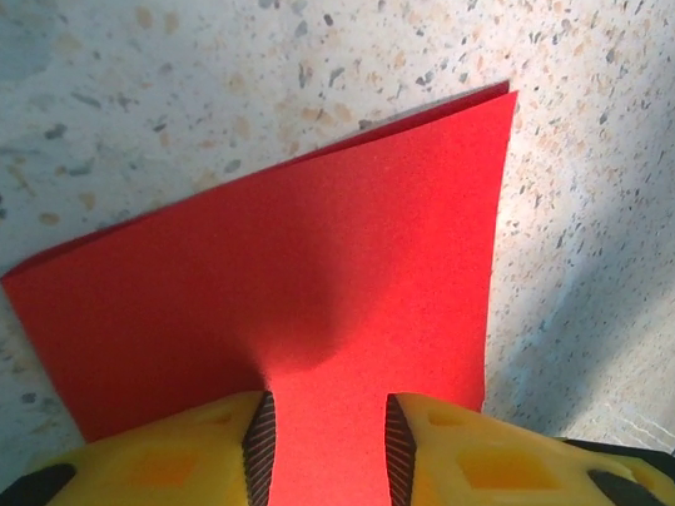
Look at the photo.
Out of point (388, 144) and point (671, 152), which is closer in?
Point (388, 144)

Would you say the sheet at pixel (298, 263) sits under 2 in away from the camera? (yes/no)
No

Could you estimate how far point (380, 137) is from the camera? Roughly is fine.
3 in

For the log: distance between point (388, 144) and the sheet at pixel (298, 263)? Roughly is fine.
1 in

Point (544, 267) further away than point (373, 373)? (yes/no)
Yes

